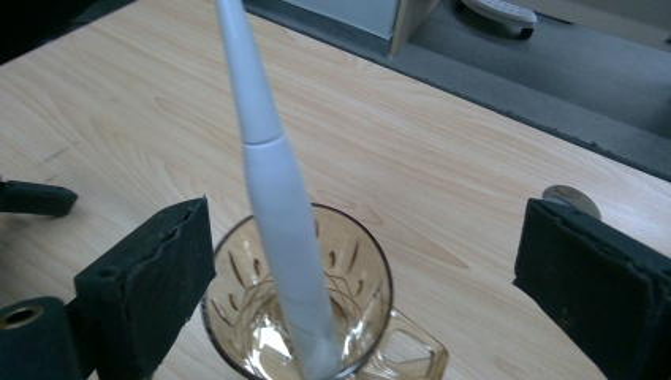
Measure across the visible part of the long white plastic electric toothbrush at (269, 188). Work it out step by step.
True size ≈ 2.0 cm
Endpoints: (248, 195), (301, 180)
Size in the image = √((301 - 248)² + (195 - 180)²) = 55 px
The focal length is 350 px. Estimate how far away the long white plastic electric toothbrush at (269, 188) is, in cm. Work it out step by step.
Depth = focal length × true size / size in the image = 350 × 2.0 / 55 = 12.7 cm
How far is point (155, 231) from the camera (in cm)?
7.1
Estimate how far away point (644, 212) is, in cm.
30.0
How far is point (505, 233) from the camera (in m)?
0.28
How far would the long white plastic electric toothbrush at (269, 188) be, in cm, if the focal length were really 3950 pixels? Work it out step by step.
Depth = focal length × true size / size in the image = 3950 × 2.0 / 55 = 143.6 cm
